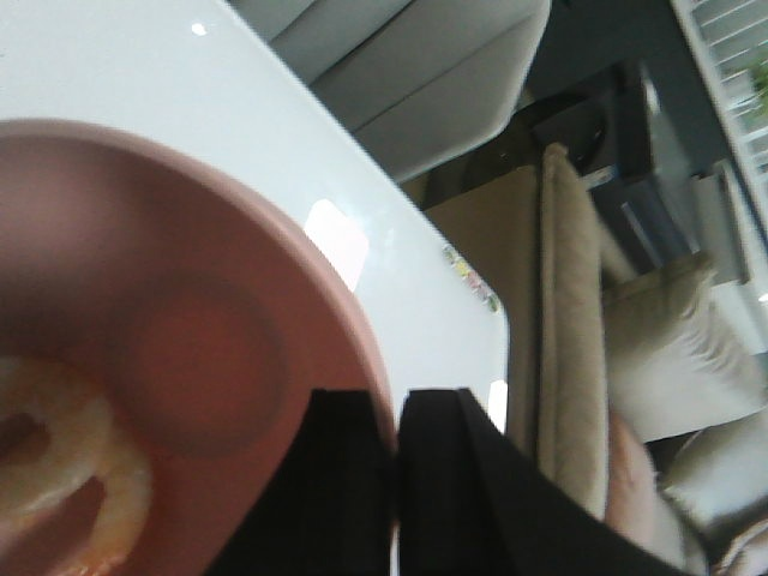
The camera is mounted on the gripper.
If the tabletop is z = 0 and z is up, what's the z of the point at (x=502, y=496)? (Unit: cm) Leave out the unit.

33.0

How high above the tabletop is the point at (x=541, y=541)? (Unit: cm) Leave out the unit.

33.6

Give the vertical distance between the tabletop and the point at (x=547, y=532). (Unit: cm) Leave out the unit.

33.6

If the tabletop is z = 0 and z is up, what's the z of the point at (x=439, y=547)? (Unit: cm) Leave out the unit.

32.2

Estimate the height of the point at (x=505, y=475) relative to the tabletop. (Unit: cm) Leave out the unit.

32.9

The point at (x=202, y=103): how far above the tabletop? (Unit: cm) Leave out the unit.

0.0

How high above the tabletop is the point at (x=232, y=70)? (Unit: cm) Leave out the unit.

0.0

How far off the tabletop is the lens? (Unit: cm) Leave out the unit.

36.8

